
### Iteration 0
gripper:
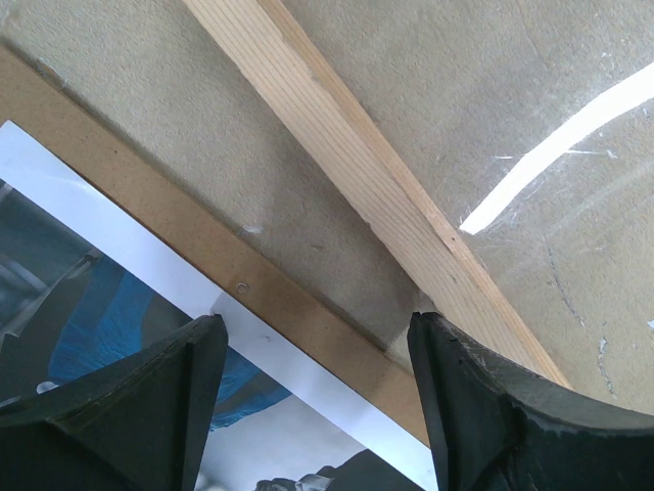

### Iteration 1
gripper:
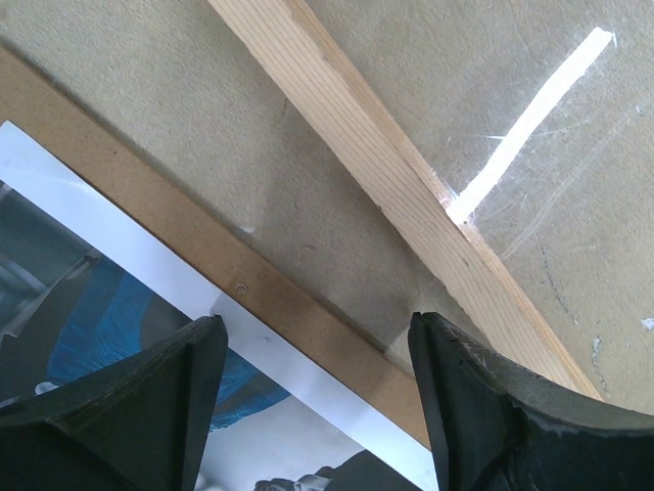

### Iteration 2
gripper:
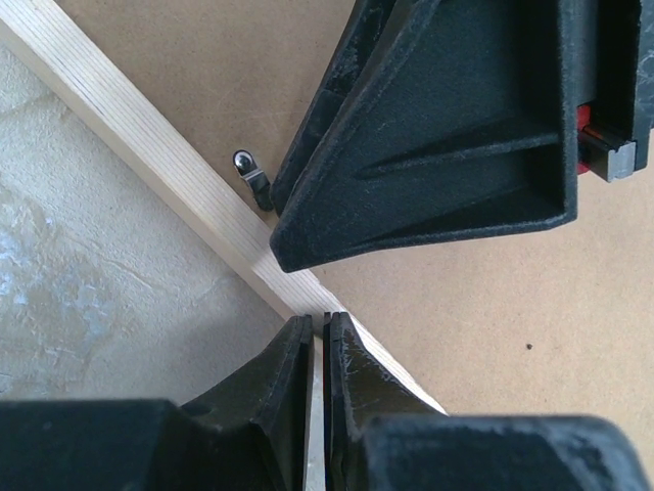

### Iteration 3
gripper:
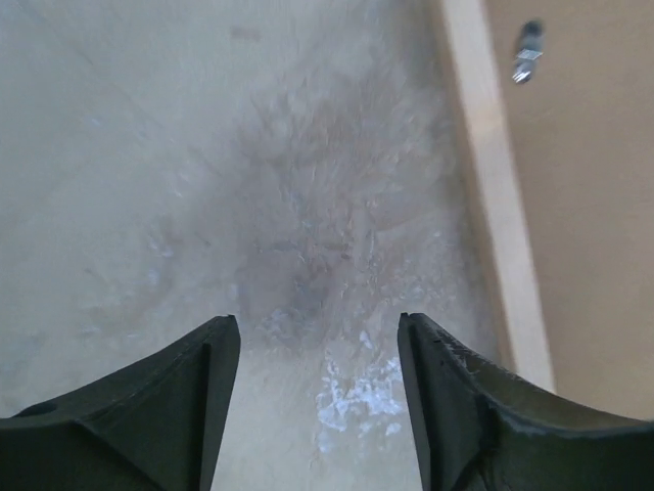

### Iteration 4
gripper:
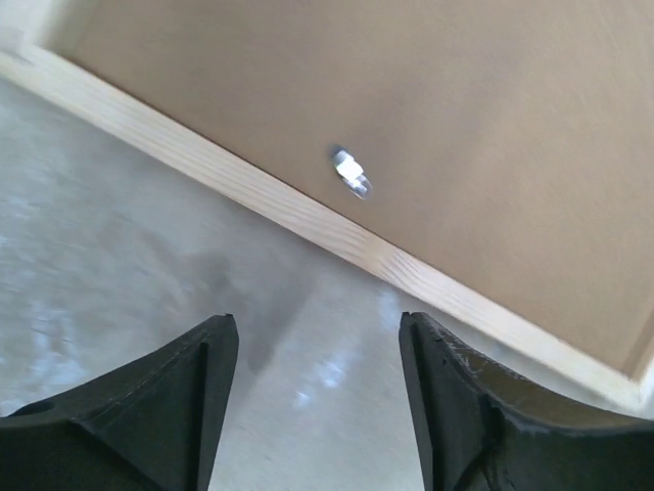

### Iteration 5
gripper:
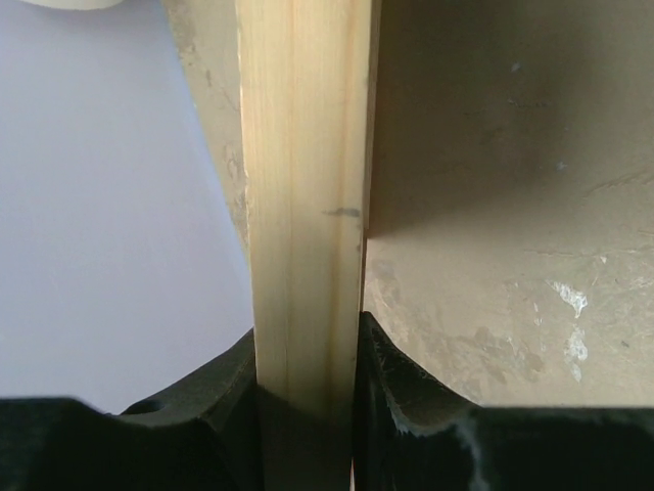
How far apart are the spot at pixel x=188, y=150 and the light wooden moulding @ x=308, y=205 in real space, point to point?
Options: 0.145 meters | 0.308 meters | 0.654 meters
0.654 meters
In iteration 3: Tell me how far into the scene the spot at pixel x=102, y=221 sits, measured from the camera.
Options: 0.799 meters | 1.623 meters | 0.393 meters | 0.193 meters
0.193 meters
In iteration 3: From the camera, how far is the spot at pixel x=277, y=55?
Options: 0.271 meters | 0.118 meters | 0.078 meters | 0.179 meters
0.179 meters
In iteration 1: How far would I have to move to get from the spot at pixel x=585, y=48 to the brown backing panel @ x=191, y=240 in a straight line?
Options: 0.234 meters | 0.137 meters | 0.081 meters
0.137 meters
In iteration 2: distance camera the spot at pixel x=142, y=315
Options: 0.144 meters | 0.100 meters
0.144 meters
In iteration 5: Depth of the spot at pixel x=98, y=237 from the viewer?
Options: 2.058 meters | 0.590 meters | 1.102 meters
0.590 meters
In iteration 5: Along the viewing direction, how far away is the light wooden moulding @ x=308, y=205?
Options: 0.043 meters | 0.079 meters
0.079 meters
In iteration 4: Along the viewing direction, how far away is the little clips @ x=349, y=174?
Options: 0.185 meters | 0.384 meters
0.185 meters
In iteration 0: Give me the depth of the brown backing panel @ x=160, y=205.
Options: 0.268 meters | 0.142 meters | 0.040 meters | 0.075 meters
0.142 meters
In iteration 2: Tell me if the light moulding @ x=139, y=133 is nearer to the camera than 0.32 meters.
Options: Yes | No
Yes
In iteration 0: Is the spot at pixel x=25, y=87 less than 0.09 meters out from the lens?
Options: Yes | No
No
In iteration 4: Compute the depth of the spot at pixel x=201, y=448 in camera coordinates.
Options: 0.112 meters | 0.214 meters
0.112 meters
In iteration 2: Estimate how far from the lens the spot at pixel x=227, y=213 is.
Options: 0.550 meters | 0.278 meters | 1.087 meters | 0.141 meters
0.141 meters
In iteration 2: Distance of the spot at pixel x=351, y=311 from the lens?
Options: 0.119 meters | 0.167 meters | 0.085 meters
0.167 meters
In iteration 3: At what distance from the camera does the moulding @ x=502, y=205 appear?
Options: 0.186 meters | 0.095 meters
0.186 meters
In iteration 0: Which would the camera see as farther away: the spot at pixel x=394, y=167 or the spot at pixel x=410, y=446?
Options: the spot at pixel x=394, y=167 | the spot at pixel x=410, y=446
the spot at pixel x=410, y=446
